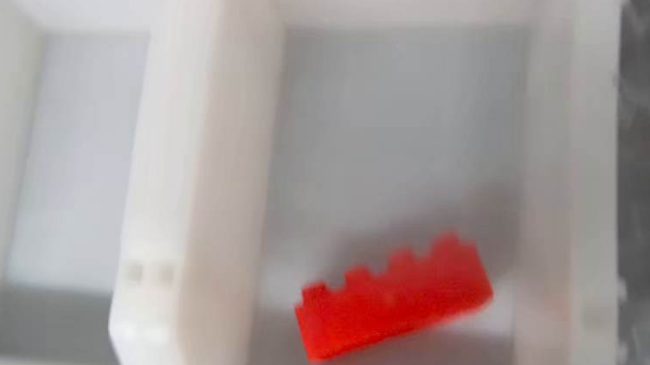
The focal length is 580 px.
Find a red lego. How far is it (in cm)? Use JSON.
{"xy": [390, 296], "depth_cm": 19.0}
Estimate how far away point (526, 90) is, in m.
0.221
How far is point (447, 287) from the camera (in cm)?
18.8
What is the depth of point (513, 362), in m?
0.209
